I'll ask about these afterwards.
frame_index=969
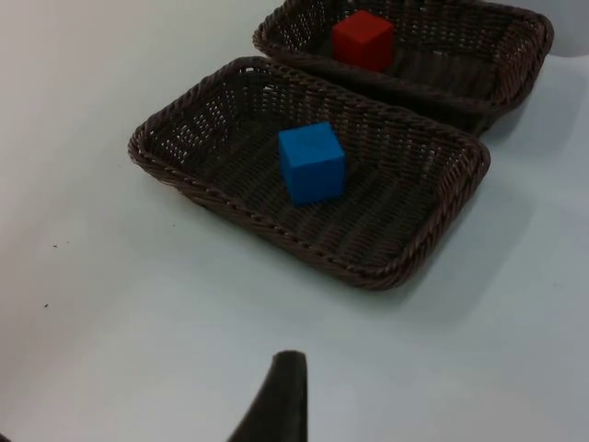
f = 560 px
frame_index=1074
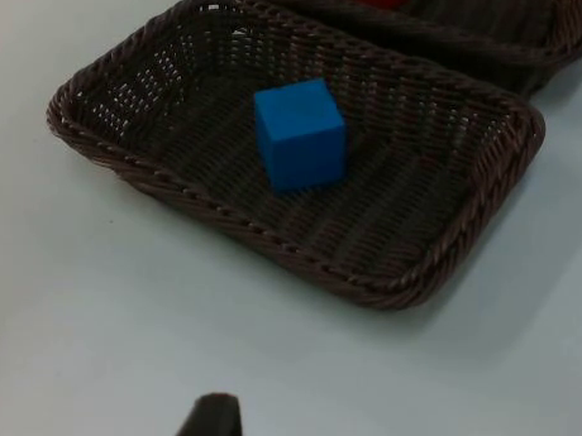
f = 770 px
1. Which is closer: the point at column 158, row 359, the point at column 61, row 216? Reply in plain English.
Going with the point at column 158, row 359.
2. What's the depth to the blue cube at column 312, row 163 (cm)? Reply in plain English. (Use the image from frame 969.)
48.6 cm, roughly.
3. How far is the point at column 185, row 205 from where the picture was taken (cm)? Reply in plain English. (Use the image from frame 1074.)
Its depth is about 46.3 cm.
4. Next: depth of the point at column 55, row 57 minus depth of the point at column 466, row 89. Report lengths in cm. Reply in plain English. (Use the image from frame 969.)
It's 11.6 cm deeper.
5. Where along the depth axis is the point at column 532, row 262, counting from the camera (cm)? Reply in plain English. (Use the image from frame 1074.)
That's 49.2 cm.
